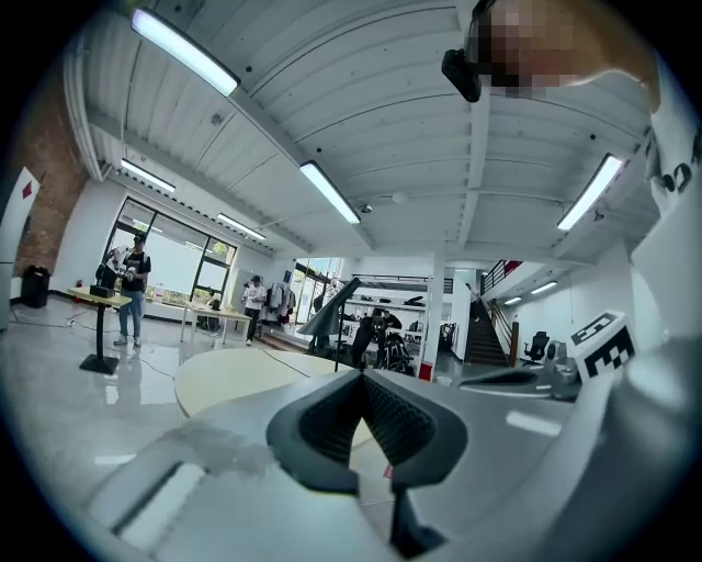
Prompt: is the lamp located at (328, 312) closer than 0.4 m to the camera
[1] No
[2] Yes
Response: 1

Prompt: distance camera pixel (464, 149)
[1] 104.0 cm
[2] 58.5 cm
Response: 1

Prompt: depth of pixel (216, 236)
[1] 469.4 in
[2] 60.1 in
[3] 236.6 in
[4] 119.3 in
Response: 4

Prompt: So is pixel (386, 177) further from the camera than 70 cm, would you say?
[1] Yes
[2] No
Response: 1

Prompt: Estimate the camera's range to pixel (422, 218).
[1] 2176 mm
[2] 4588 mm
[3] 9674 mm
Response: 1

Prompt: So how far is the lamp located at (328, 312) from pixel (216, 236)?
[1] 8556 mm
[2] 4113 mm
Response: 2

